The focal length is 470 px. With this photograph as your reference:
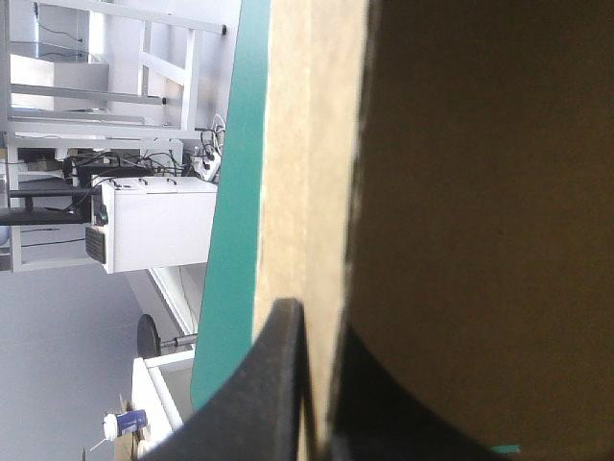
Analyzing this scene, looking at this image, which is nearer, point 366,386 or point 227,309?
point 366,386

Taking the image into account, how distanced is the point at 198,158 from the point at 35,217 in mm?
917

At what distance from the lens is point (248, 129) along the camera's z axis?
52.2 cm

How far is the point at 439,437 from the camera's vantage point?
6.3 cm

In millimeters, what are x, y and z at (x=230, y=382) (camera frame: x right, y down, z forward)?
(-12, 30, 80)

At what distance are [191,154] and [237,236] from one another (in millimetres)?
2492

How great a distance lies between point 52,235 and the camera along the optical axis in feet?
9.96

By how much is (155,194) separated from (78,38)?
260.5cm

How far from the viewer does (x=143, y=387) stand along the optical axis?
1782 mm

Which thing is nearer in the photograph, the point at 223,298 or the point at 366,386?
the point at 366,386

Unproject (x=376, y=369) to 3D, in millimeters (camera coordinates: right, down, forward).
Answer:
(13, 28, 83)

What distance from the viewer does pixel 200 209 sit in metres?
2.57

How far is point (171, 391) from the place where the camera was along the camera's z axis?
5.629 feet

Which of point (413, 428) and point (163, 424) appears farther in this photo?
point (163, 424)

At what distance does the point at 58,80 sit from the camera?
12.624ft

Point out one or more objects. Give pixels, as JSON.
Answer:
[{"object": "box", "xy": [460, 192]}]

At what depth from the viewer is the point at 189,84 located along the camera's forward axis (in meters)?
2.72

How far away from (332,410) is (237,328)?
49.9 cm
